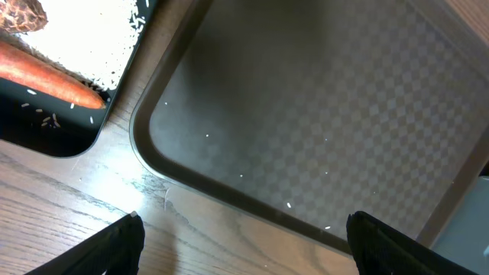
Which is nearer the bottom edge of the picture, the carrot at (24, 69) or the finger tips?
The finger tips are closer to the bottom edge than the carrot at (24, 69).
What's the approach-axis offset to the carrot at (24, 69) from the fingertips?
4.5 inches ahead.
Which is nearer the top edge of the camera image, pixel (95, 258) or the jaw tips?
The jaw tips are nearer the top of the camera image than pixel (95, 258).
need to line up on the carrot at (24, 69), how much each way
6.4 inches left and 1.5 inches up, then it's aligned.
